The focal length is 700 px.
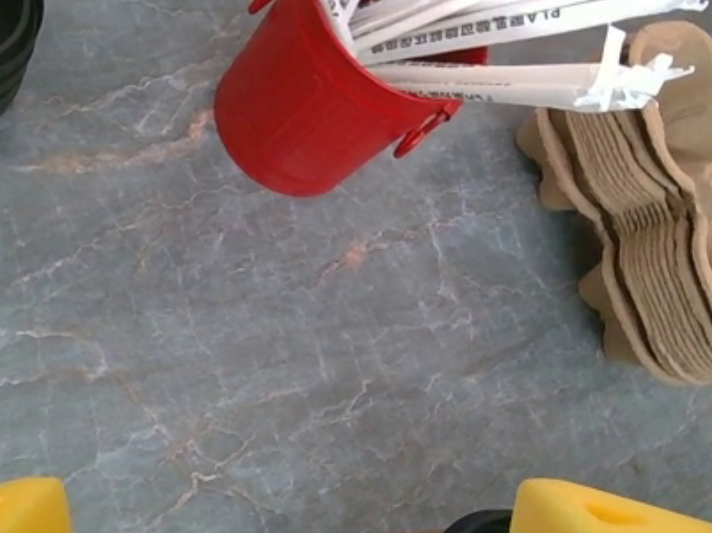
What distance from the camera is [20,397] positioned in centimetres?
28.7

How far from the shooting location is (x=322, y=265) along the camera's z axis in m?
0.388

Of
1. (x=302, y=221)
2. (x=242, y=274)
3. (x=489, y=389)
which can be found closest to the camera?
(x=242, y=274)

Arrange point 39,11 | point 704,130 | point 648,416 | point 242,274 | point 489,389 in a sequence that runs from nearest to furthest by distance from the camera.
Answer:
point 39,11
point 242,274
point 489,389
point 704,130
point 648,416

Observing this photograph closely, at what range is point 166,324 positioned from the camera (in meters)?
0.331

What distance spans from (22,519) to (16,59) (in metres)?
0.245

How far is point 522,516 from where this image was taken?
9.3 cm

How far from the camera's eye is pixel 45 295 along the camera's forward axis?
0.303 meters

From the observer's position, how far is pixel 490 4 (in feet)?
1.071

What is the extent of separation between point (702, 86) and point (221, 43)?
30.2 centimetres

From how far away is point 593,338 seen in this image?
48.8 cm

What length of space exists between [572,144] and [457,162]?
71 mm

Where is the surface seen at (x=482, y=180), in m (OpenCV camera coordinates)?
(0.083, -0.058, 0.475)

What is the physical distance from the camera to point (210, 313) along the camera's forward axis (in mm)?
345

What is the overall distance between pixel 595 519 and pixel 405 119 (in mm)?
254

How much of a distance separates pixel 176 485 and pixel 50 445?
5.9 centimetres

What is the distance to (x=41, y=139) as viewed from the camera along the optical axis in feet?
1.058

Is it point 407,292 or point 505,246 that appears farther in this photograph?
point 505,246

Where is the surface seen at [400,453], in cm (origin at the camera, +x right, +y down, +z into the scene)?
(2.3, 10.0, 38.0)

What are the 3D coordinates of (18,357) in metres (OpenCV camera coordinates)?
(-0.147, 0.040, 0.290)

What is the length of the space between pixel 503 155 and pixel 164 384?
11.38 inches

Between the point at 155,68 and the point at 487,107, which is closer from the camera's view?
the point at 155,68

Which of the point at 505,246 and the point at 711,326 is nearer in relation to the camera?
the point at 711,326
